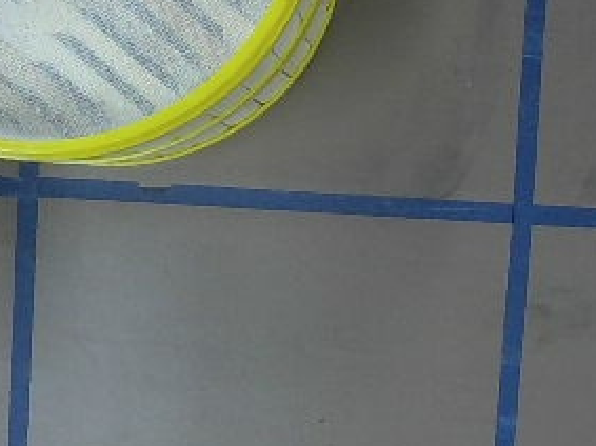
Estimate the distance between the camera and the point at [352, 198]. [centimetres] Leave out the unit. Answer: 47.8
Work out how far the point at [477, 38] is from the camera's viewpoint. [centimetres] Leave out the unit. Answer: 47.0
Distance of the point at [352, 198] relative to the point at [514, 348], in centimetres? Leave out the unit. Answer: 11.0
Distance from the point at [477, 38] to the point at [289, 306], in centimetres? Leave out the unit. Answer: 16.0
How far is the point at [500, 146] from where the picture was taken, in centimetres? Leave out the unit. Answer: 47.1
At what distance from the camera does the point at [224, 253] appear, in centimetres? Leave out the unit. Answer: 48.6
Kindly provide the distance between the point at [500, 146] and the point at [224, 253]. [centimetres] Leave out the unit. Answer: 14.6
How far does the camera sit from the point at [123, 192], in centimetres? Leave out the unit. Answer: 48.8
